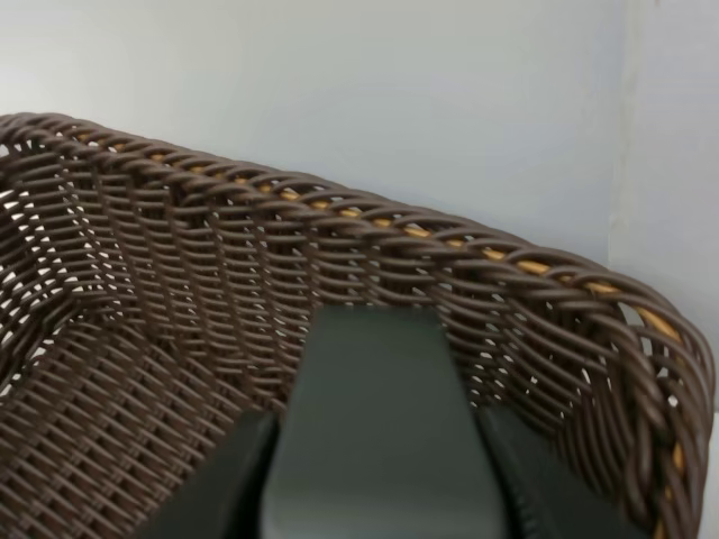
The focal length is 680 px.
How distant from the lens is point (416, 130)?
24.3 cm

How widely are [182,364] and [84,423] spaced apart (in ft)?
0.153

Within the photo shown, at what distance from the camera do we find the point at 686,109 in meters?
0.186

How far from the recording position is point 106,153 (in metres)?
0.262

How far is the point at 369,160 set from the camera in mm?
265

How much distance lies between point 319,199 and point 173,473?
132 millimetres

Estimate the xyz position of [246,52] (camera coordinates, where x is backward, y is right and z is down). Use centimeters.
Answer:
(-25.6, -4.3, -8.1)

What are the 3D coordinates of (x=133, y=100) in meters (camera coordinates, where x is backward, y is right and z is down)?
(-0.312, -0.104, -0.077)

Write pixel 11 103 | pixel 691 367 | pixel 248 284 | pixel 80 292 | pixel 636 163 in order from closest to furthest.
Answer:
pixel 691 367 < pixel 636 163 < pixel 248 284 < pixel 80 292 < pixel 11 103

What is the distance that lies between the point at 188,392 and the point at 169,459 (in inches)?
1.17

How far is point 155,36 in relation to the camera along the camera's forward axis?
274mm

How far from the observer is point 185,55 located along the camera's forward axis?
27.3cm

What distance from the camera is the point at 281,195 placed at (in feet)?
0.745

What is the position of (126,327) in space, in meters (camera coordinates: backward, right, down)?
(-0.322, -0.110, 0.027)

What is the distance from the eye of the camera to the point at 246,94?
0.273m

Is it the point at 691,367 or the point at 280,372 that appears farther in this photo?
the point at 280,372

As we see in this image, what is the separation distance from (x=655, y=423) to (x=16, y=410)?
0.263m

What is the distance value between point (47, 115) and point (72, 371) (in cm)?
11.3

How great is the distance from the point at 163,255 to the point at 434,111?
0.408 ft

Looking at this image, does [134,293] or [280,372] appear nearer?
[280,372]

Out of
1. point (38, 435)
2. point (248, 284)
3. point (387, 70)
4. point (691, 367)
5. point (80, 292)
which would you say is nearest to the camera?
point (691, 367)

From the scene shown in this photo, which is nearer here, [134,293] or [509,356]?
[509,356]

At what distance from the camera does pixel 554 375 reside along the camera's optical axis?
8.12 inches
